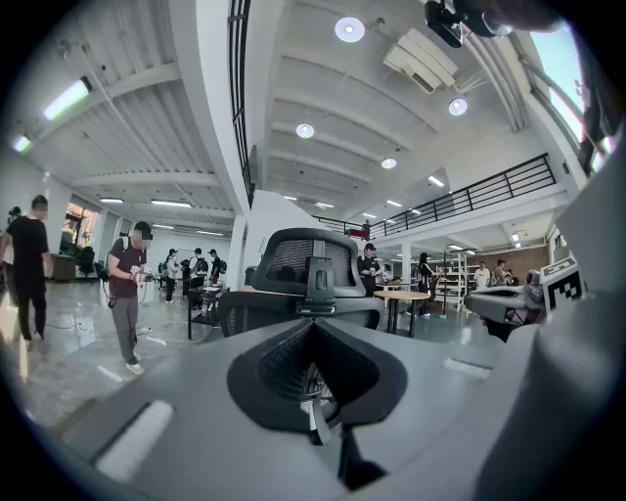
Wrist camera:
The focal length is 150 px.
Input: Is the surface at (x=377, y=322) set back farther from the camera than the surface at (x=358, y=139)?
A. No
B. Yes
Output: A
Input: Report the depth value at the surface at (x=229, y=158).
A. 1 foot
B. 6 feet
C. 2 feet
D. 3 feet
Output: B
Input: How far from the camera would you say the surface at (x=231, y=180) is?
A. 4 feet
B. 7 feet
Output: B
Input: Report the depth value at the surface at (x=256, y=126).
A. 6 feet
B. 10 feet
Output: B
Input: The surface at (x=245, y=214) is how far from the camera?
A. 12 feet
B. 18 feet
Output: A
